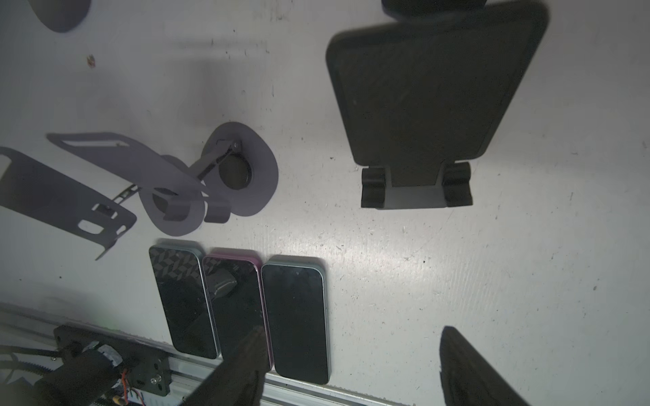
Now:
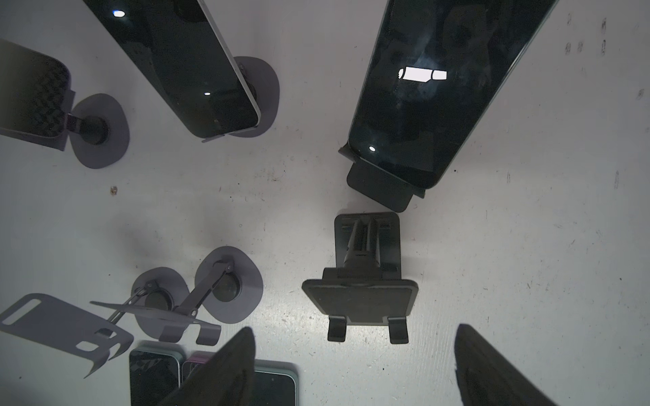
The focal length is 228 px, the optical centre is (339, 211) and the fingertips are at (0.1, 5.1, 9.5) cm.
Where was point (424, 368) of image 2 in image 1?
[475, 259]
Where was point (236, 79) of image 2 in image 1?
out of view
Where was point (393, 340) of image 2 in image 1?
[449, 202]
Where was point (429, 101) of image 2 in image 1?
out of view
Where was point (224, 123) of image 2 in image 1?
out of view
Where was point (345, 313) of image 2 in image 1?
[385, 163]
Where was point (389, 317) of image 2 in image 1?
[448, 165]
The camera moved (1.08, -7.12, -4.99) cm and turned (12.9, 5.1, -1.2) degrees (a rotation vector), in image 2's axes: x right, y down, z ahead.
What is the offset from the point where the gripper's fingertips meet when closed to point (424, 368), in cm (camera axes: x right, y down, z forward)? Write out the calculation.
Same point in image 1: (475, 259)
Lens distortion: small, but non-square pixels can throw off triangulation
Depth ≈ 24.7 cm
Right of the camera ≈ 9.1 cm
Down from the camera ≈ 15.9 cm
From the fingertips = (right, down, depth) - fingertips = (9.1, 15.9, 24.7) - (0.1, 5.1, 9.5) = (9.0, 10.8, 15.2) cm
Would closing now pinch that exact spot? no
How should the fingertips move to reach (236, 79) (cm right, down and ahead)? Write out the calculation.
Same point in image 1: out of view, so can't triangulate
Depth ≈ 18.8 cm
Right of the camera ≈ -8.6 cm
Down from the camera ≈ -10.2 cm
From the fingertips = (right, down, depth) - fingertips = (-8.6, -10.2, 18.8) - (0.1, 5.1, 9.5) = (-8.7, -15.3, 9.3) cm
Would closing now pinch that exact spot? no
